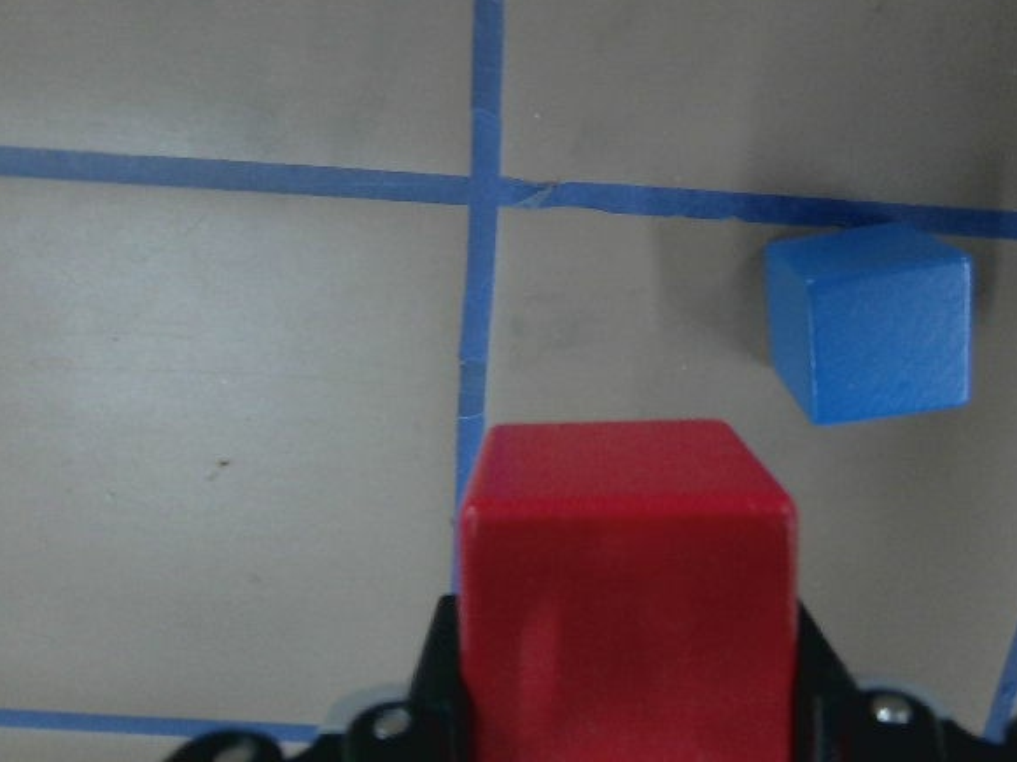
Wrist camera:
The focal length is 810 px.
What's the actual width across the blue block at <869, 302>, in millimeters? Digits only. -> 62
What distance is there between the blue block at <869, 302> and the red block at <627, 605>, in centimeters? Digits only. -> 15.2
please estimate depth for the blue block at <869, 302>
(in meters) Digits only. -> 0.239
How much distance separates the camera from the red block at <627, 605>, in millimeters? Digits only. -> 120
